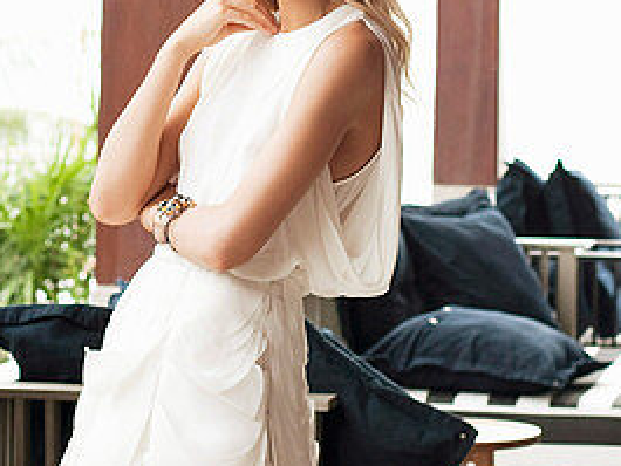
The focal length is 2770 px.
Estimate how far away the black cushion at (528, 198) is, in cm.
953.1
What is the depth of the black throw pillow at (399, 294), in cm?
781.6
